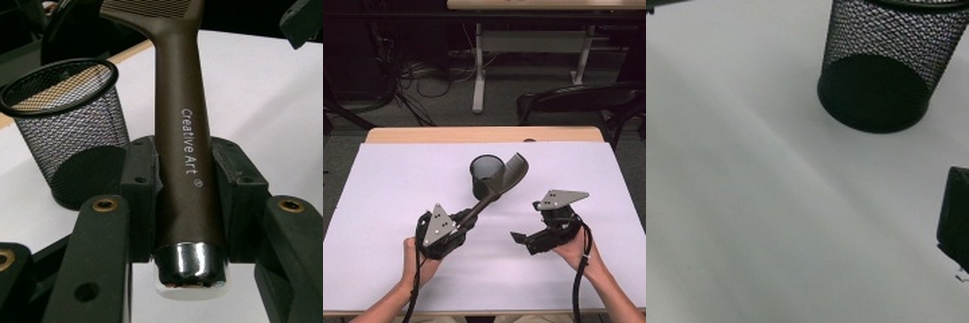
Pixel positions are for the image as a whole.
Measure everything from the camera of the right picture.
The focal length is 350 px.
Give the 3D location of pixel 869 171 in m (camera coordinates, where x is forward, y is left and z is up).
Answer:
(0.241, -0.039, -0.007)

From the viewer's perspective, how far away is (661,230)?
0.200 metres

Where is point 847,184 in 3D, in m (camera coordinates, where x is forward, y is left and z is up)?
(0.233, -0.024, -0.015)

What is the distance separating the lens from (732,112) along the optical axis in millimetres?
261

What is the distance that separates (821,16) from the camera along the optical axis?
34.4 cm

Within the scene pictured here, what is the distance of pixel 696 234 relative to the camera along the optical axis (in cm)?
20.2

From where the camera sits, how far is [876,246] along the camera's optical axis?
0.690 feet

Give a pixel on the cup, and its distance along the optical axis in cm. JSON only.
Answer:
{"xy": [887, 62], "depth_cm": 21.4}

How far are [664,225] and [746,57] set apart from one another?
16.7cm

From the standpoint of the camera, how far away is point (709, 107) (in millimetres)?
262

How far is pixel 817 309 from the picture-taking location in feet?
0.611

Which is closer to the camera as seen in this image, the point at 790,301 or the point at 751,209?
the point at 790,301

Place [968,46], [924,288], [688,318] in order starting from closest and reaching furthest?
1. [688,318]
2. [924,288]
3. [968,46]

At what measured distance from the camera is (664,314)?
174mm

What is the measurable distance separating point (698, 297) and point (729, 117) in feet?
0.432

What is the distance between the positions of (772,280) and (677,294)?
0.052m

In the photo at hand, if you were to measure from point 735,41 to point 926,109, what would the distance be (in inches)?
6.74

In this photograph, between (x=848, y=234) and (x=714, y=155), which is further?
(x=714, y=155)
